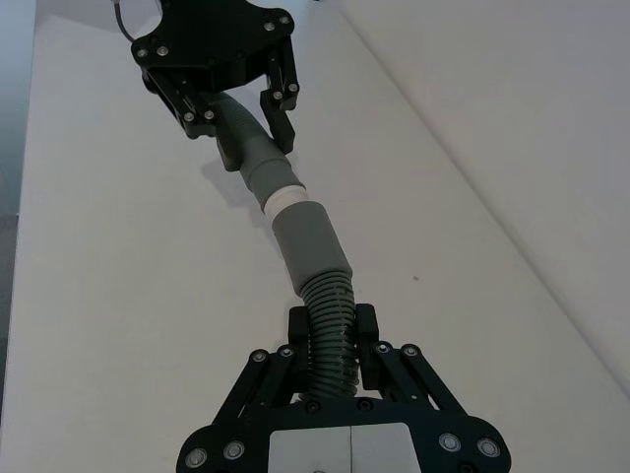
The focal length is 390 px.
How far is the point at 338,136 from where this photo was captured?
0.448 m

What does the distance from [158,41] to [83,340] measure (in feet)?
0.668

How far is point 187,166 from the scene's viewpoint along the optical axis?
367mm

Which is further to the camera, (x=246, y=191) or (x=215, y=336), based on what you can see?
(x=246, y=191)

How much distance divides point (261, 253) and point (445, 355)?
0.585 feet

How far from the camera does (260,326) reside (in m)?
0.298

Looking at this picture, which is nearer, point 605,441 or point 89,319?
point 89,319

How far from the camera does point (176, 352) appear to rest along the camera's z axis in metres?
0.277

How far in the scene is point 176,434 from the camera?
0.818ft

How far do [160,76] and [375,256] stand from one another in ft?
0.770

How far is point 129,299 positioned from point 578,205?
1.388 feet

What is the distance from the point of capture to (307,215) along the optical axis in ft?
0.608

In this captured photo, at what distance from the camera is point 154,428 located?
0.249 m

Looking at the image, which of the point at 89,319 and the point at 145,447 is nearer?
the point at 145,447

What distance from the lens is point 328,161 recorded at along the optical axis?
419 mm

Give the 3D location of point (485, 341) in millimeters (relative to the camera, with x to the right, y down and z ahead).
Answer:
(151, 94, 345)

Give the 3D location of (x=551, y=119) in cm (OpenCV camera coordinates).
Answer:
(23.9, -11.9, 39.0)
